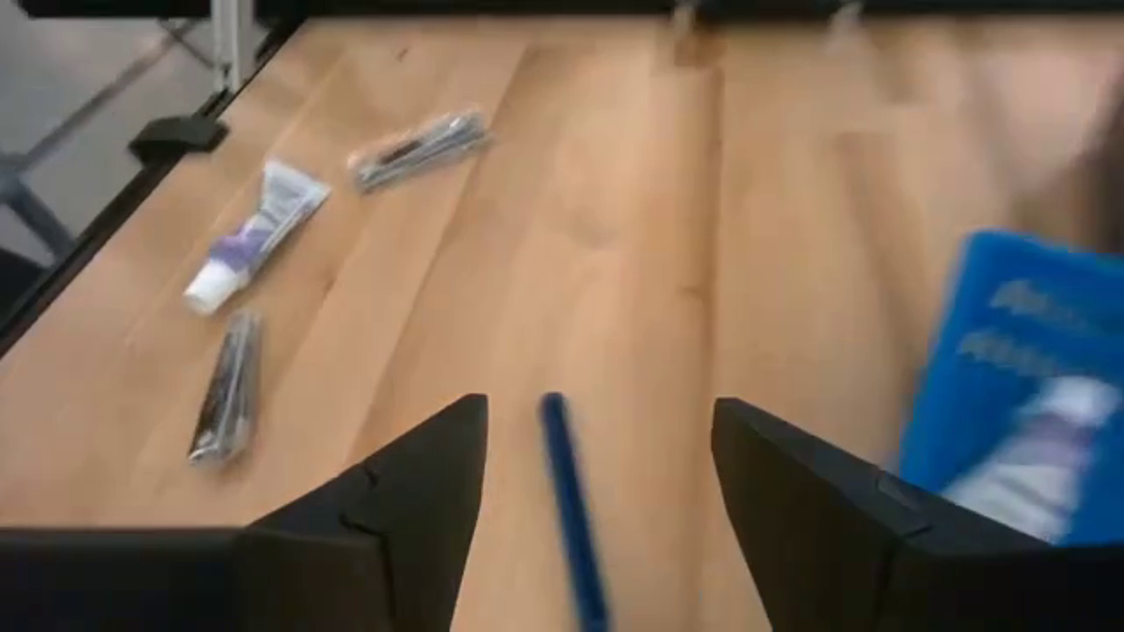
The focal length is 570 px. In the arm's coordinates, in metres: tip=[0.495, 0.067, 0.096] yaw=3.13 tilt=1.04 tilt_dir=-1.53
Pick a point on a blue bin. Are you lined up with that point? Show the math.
Blue bin: at (1031, 327)
Where the gripper would land if lowered straight down: (619, 571)
Error right in the picture ≈ 0.151 m
Error up in the picture ≈ 0.071 m
Picture right, in the arm's axes = (cos(yaw), sin(yaw)) = (cos(3.13), sin(3.13)) = (-1.000, 0.012)
Picture up, in the arm's axes = (-sin(yaw), cos(yaw)) = (-0.012, -1.000)
Move = error right × picture right + error up × picture up = 0.151 × (-1.000, 0.012) + 0.071 × (-0.012, -1.000) = (-0.152, -0.069) m
New position = tip + move = (0.495, 0.067) + (-0.152, -0.069) = (0.343, -0.002) m
Length of the move = √((-0.152)² + (-0.069)²) = 0.167 m
Lined up (within 0.02 m)? 0.167 ≥ 0.02, so no
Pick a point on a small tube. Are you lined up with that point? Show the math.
Small tube: at (294, 193)
Where the gripper would land if lowered straight down: (619, 571)
Error right in the picture ≈ -0.162 m
Error up in the picture ≈ 0.193 m
Picture right, in the arm's axes = (cos(yaw), sin(yaw)) = (cos(3.13), sin(3.13)) = (-1.000, 0.012)
Picture up, in the arm's axes = (-sin(yaw), cos(yaw)) = (-0.012, -1.000)
Move = error right × picture right + error up × picture up = -0.162 × (-1.000, 0.012) + 0.193 × (-0.012, -1.000) = (0.160, -0.195) m
New position = tip + move = (0.495, 0.067) + (0.160, -0.195) = (0.655, -0.128) m
Length of the move = √(0.160² + (-0.195)²) = 0.252 m
Lined up (within 0.02 m)? 0.252 ≥ 0.02, so no
